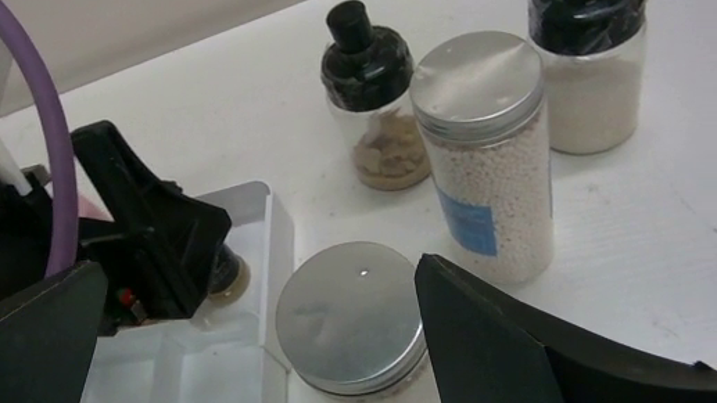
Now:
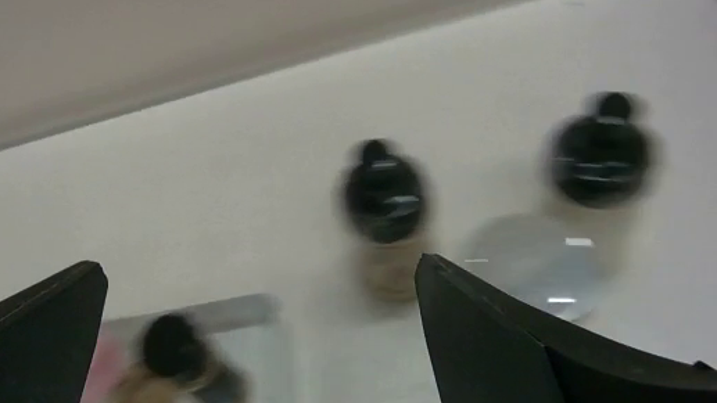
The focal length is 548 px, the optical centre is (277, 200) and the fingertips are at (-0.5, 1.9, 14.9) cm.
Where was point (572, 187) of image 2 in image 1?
[552, 37]
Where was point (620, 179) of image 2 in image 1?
[604, 12]
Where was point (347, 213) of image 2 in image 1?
[330, 83]
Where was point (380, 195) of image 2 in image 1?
[358, 58]
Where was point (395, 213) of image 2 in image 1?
[372, 73]
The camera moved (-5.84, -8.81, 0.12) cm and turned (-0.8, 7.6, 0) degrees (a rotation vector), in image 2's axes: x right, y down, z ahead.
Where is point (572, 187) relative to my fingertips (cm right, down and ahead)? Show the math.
Same point in image 1: (552, 37)
Lens distortion: small
Without the rotation = (552, 37) rotated by (0.8, -7.6, 0) degrees = (467, 38)
Shift in y = 38 - 187 = -149 px
Pixels from centre = 38 - 200 = -162 px
Depth = (focal length * move down - pixels from centre * move ahead) / shift = (548 * (-8.81) - (-162) * 0.12) / (-149) = (-4827.88 - (-19.44)) / (-149) = -4808.44 / (-149) = 32.3 cm
Right of the camera: about 17.6 cm
Down from the camera: about -0.7 cm
Offset = (right, down, depth) - fingertips = (17.6, -0.7, 32.3) - (-0.5, 1.9, 14.9) = (18.1, -2.6, 17.4) cm
Would the fingertips close on that exact spot? no
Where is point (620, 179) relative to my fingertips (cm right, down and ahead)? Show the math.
Same point in image 1: (604, 12)
Lens distortion: small
Without the rotation = (604, 12) rotated by (0.8, -7.6, 0) degrees = (513, 16)
Shift in y = 16 - 179 = -163 px
Pixels from centre = 16 - 200 = -184 px
Depth = (focal length * move down - pixels from centre * move ahead) / shift = (548 * (-8.81) - (-184) * 0.12) / (-163) = (-4827.88 - (-22.08)) / (-163) = -4805.8 / (-163) = 29.5 cm
Right of the camera: about 18.8 cm
Down from the camera: about -1.1 cm
Offset = (right, down, depth) - fingertips = (18.8, -1.1, 29.5) - (-0.5, 1.9, 14.9) = (19.3, -3.0, 14.6) cm
Would the fingertips close on that exact spot? no
